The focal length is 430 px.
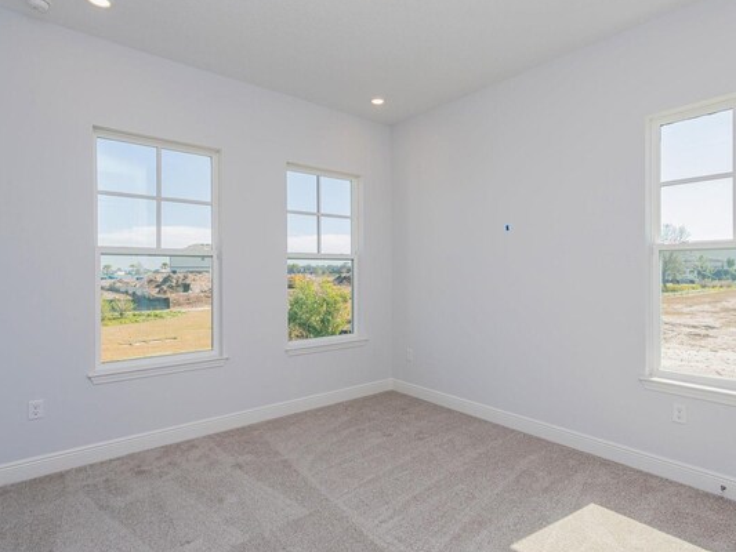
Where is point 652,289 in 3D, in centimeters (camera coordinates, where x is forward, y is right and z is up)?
(263, 180, -8)

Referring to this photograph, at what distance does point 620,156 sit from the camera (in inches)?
108

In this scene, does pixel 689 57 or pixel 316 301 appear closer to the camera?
pixel 689 57

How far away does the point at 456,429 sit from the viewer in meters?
3.43

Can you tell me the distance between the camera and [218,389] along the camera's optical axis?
354cm

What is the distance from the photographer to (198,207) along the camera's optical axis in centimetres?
351

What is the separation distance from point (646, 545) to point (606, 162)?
2.23 m

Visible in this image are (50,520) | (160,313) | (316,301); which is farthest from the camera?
(316,301)

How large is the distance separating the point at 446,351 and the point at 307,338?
1322 mm

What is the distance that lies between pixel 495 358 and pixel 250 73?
304cm

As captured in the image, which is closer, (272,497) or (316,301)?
(272,497)

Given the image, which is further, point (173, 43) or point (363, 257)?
point (363, 257)

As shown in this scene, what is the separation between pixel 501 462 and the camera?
9.25ft

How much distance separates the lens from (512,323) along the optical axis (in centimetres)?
345

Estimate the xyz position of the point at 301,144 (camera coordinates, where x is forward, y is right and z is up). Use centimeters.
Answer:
(398, -59, 120)

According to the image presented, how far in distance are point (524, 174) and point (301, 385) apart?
2.65m

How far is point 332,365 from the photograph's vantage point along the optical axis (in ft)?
13.8

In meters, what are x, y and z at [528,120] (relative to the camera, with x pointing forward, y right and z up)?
(3.31, 1.25, 1.21)

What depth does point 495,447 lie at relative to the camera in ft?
10.0

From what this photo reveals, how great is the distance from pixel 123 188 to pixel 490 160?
2.83 m

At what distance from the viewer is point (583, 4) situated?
2470 mm

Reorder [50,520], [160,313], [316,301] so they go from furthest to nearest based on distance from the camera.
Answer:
[316,301]
[160,313]
[50,520]

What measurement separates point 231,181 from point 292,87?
3.16ft
